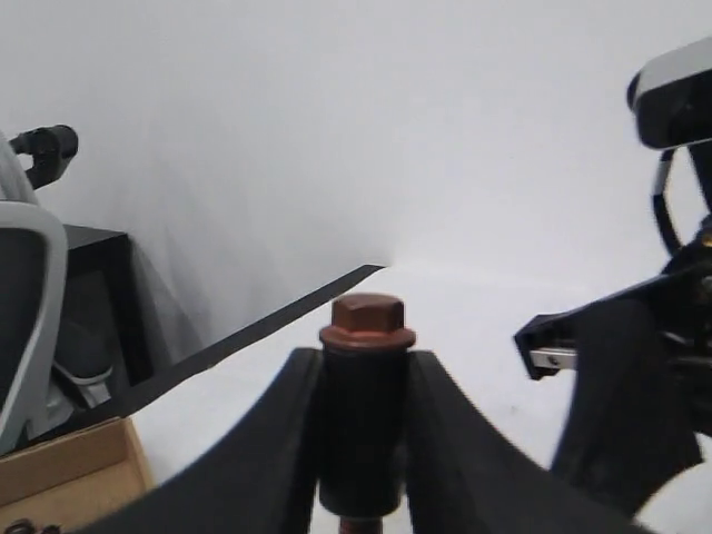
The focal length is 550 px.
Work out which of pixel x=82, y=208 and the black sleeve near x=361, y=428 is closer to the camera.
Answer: It's the black sleeve near x=361, y=428.
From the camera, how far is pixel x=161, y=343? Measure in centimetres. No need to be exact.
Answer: Roughly 151 cm from the viewpoint.
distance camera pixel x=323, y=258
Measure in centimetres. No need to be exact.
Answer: The depth is 104 cm.
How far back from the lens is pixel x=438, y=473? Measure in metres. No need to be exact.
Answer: Somewhere near 0.08 m.
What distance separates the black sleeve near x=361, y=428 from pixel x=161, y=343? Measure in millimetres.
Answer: Roughly 1519 mm in a straight line.
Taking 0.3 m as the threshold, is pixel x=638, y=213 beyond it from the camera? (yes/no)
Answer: Yes
